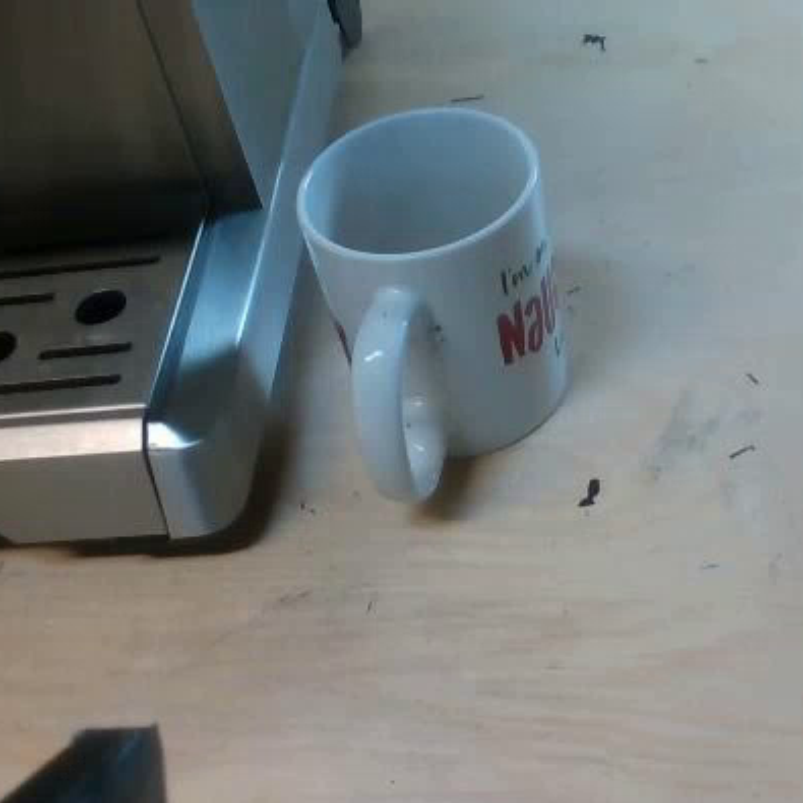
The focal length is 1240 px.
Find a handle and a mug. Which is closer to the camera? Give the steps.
Handle: pixel (397, 387), depth ≈ 38.4 cm
Mug: pixel (419, 208), depth ≈ 46.0 cm
Compare the depths: 38.4 < 46.0
Closer: handle
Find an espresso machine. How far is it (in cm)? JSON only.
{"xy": [62, 177], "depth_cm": 48.1}
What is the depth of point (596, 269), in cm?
52.0
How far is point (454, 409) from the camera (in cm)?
43.8
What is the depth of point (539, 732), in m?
0.382
